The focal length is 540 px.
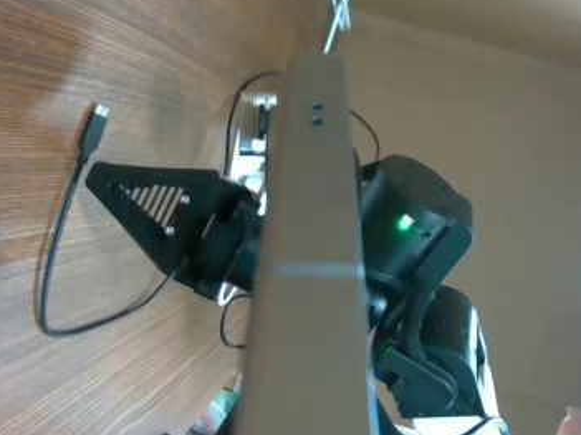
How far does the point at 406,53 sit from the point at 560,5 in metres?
0.314

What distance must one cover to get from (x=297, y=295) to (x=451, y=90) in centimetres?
99.8

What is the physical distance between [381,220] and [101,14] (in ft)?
0.681

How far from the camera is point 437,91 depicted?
100.1 centimetres

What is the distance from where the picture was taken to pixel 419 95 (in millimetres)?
1008

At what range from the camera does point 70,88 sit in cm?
32.0

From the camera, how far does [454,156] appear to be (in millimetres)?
1010

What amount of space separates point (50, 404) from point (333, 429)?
0.421 meters

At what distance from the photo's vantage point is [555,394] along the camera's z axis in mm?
1035

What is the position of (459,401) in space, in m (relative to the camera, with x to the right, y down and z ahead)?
(0.107, 0.116, 0.336)

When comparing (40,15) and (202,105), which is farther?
(202,105)

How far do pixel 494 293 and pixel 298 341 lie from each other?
1.043m

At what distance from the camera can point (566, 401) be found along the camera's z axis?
1.032 m

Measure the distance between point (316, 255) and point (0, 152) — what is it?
25.5 centimetres

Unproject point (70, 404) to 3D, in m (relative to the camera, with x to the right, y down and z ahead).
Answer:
(-0.181, 0.154, 0.451)

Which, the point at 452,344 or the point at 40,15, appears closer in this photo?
the point at 40,15

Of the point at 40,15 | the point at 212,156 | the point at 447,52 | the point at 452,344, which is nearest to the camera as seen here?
the point at 40,15

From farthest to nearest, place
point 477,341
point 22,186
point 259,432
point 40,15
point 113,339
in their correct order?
point 113,339 → point 477,341 → point 22,186 → point 40,15 → point 259,432

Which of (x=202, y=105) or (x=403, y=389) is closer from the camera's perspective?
(x=403, y=389)

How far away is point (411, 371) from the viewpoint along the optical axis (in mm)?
323

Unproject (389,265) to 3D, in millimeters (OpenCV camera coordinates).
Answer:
(59, 28, 317)

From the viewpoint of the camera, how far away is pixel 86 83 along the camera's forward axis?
1.089 feet

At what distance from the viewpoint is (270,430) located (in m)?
0.064
